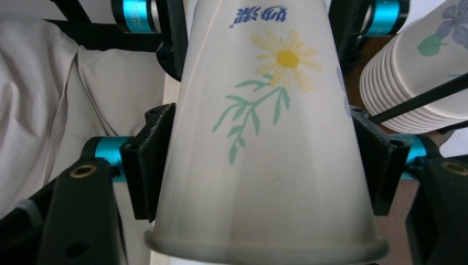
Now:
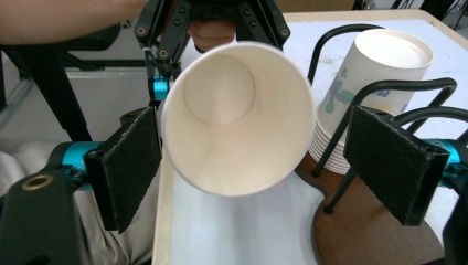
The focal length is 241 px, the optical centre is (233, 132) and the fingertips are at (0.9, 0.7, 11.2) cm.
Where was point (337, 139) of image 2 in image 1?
[425, 102]
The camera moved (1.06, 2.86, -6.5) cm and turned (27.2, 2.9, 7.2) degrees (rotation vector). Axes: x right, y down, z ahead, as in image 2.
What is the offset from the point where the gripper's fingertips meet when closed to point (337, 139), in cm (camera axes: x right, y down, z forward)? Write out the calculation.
In image 1: (425, 102)
Lens distortion: small
Without the rotation = (425, 102) rotated by (-27.2, -2.9, -7.2) degrees = (413, 195)
Parallax in x = 413 - 337 = 76 px
Pixels from centre = 413 - 233 = 180 px
Depth = (focal length * move right - pixels from centre * move ahead) / parallax = (241 * 1.06 - 180 * (-6.5)) / 76 = (255.46 - (-1170)) / 76 = 1425.46 / 76 = 18.8 cm
Right of the camera = (x - centre x) * depth / focal length = (337 - 233) * 18.8 / 241 = 8.1 cm
Down from the camera = (y - centre y) * depth / focal length = (139 - 132) * 18.8 / 241 = 0.5 cm
Offset = (right, down, depth) - fingertips = (8.1, 0.5, 18.8) - (0.9, 0.7, 11.2) = (7.2, -0.2, 7.6) cm
Between the fingers? no
